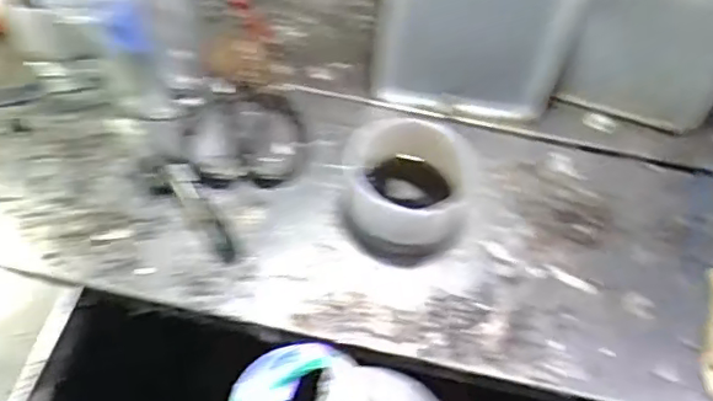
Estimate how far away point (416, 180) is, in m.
0.52
